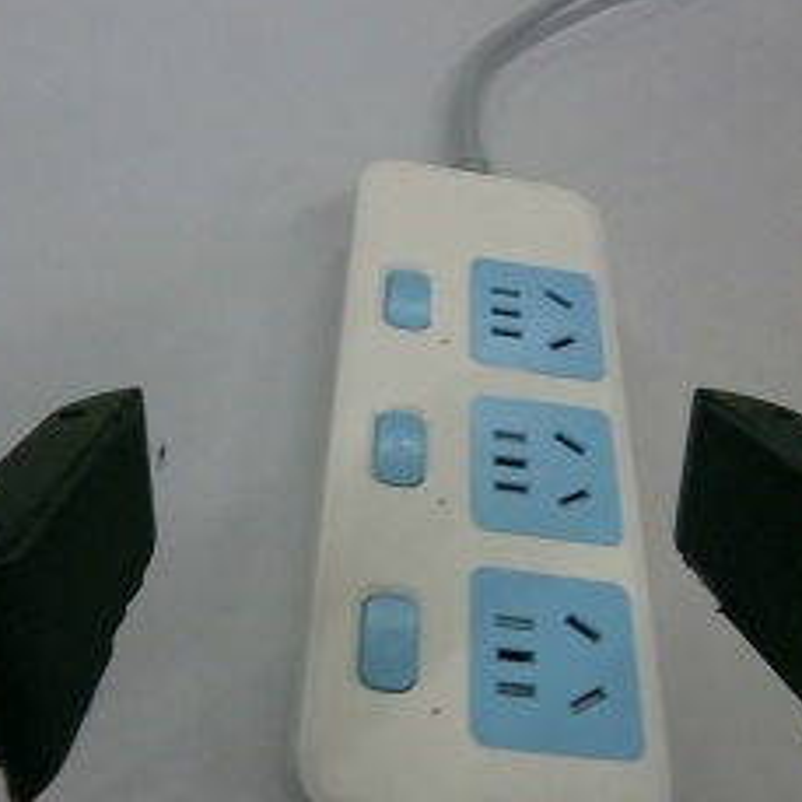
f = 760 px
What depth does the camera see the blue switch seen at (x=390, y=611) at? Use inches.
The depth is 6.0 in.
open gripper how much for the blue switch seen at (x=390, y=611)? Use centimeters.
Just about 1.1 cm.
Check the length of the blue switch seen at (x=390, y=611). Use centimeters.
around 1.9 cm
